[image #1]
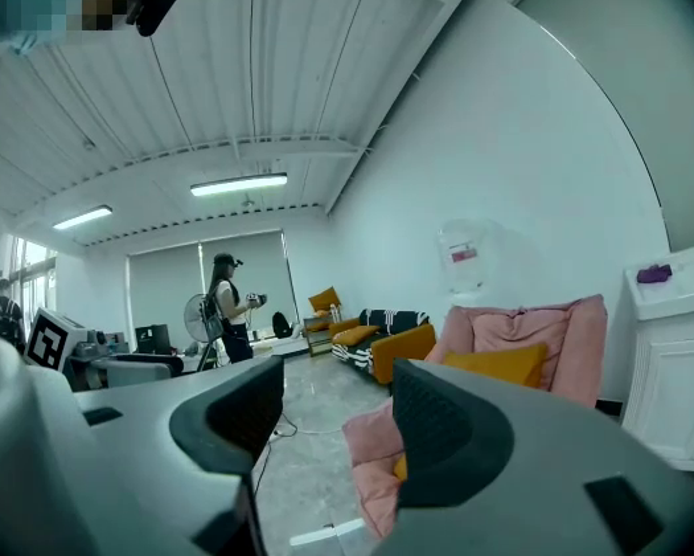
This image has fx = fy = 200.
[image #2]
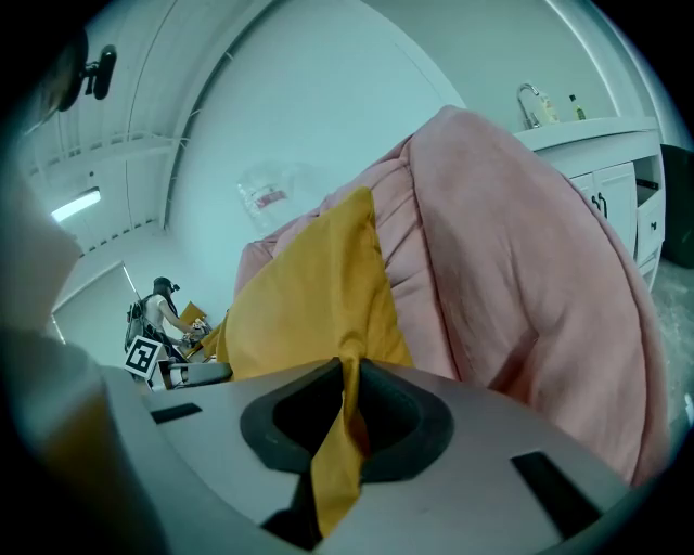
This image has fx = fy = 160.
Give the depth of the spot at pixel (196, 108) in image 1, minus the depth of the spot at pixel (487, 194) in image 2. 105 cm
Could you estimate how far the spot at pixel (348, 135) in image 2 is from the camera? 72 cm
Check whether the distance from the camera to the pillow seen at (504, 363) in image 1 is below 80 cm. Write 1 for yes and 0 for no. 1
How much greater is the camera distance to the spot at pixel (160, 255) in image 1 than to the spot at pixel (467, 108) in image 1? 193 cm
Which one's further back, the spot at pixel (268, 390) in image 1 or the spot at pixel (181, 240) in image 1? the spot at pixel (181, 240) in image 1
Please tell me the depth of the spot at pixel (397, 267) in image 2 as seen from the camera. 25 cm
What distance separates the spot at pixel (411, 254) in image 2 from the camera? 24 cm
